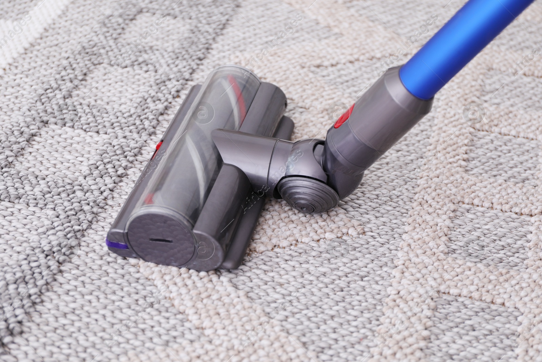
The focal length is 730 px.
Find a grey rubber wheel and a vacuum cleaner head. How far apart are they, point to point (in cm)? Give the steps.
Grey rubber wheel: at (308, 194), depth ≈ 61.8 cm
Vacuum cleaner head: at (200, 179), depth ≈ 60.7 cm
Difference in the image plane ≈ 9.1 cm
Depth difference = 61.8 - 60.7 = 1.1 cm
Distance = √(difference in the image plane² + depth difference²) = √(9.1² + 1.1²) = 9.2 cm
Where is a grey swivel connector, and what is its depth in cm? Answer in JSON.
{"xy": [330, 156], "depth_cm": 60.3}
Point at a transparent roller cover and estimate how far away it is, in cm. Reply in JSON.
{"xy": [189, 168], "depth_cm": 60.8}
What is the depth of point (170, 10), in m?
0.883
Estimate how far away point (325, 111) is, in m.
0.770
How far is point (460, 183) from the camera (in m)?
0.698
